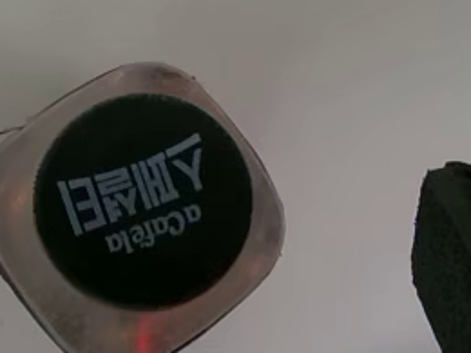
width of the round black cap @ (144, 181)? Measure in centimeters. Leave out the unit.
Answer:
3.6
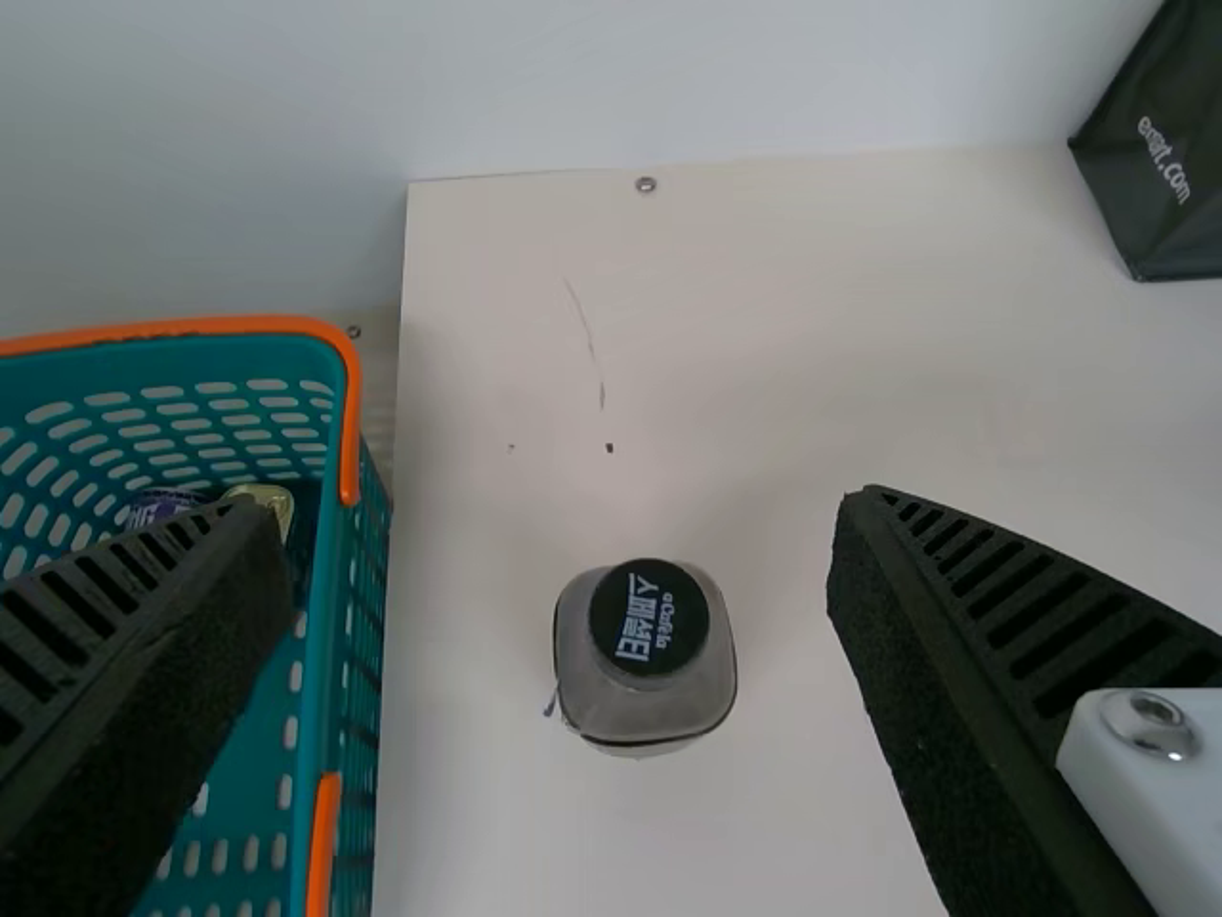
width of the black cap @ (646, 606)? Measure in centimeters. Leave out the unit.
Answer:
3.5
